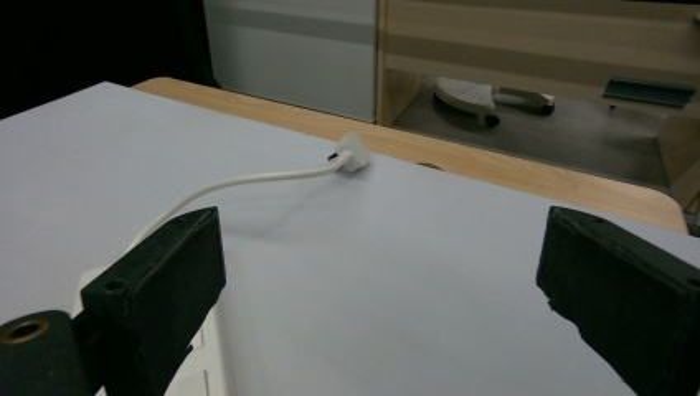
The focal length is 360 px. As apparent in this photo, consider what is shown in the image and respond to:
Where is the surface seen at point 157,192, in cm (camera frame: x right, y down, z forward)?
(-19.2, -0.5, 35.9)

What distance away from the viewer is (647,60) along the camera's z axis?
103.2 centimetres

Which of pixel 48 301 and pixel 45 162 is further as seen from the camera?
pixel 45 162

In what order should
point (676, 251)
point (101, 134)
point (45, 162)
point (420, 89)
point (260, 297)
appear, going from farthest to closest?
point (420, 89)
point (101, 134)
point (45, 162)
point (676, 251)
point (260, 297)

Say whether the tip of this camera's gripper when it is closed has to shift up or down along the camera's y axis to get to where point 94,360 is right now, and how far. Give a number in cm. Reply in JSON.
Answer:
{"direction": "down", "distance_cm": 2.0}

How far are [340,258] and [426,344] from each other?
0.303ft

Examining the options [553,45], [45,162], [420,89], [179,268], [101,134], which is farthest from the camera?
[420,89]

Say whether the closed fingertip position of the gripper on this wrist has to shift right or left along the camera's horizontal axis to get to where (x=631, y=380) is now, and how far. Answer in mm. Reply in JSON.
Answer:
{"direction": "right", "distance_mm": 45}

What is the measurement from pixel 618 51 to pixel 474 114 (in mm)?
766

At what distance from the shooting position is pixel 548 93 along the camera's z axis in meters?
1.197

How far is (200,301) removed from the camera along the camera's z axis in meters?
0.080

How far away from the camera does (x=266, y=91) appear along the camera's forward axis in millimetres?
1746

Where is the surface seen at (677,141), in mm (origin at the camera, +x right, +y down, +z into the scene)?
(1318, -227, 1431)

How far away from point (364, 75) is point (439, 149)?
1.116 meters

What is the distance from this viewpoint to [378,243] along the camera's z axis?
0.977 ft

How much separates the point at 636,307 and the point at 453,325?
7.21 inches

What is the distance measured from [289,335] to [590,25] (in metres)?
1.260

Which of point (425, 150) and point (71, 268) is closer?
point (71, 268)

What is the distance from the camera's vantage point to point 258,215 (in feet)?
1.075

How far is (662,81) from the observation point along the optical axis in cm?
104.1

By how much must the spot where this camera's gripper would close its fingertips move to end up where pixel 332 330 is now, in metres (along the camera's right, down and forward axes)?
(-0.020, 0.081, 0.124)

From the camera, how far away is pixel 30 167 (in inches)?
15.75

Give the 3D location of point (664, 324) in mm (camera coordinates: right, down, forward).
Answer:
(54, 22, 62)

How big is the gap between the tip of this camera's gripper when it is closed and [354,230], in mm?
200

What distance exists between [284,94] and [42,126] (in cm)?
129.8

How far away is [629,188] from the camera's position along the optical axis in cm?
37.6

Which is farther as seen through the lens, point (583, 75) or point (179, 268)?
point (583, 75)
